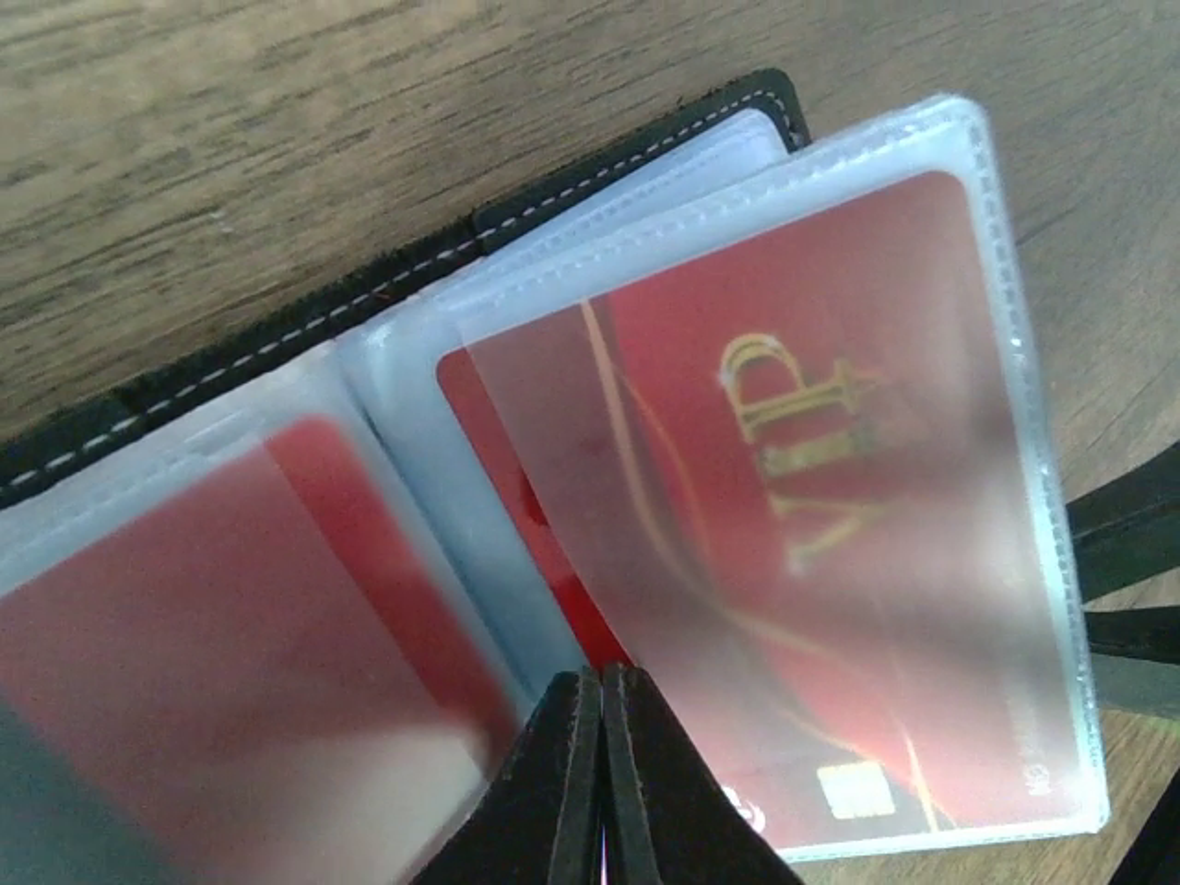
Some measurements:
What does the red VIP card @ (760, 437) measure across? A rough figure will do.
Something like 5 cm.

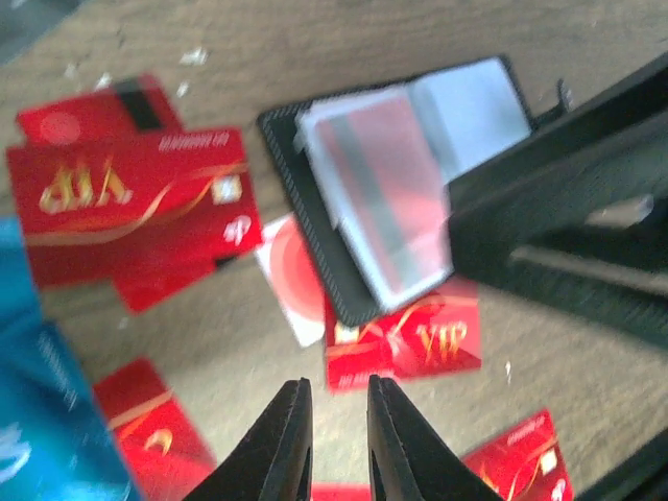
What does the red credit card @ (157, 200) measure across? A rough figure will do.
Something like 5 cm.

